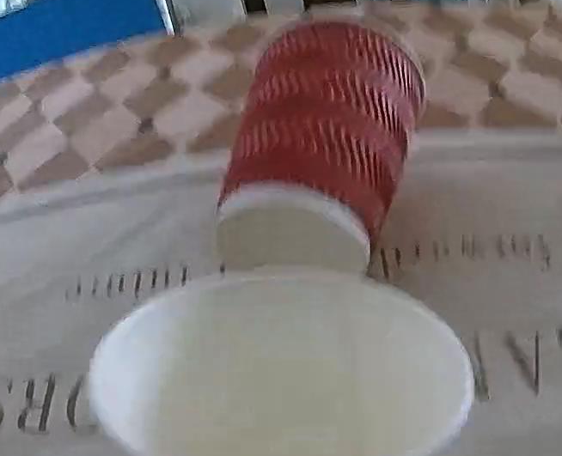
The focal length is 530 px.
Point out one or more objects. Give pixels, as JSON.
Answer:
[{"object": "white paper cup", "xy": [283, 455]}]

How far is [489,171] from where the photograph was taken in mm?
258

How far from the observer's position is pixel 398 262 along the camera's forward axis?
8.58 inches

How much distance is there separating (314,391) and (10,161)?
1.075 ft

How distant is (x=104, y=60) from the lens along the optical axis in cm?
44.4

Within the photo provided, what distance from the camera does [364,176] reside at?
17.9 centimetres

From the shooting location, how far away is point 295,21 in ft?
1.44

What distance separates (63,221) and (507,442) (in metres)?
0.24

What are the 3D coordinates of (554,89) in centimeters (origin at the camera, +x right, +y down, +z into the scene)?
(18.3, -10.4, 32.1)

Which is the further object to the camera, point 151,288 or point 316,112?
point 151,288

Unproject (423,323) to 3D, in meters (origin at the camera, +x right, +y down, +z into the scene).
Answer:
(0.026, 0.017, 0.094)

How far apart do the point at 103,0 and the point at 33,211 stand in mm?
872

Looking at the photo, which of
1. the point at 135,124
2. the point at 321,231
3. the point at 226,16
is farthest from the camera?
the point at 226,16

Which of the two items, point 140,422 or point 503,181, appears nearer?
point 140,422

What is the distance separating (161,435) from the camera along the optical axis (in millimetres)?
81

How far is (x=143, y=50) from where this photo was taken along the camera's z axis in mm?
442

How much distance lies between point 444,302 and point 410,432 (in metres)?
0.13

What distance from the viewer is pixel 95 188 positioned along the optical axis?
0.29 meters
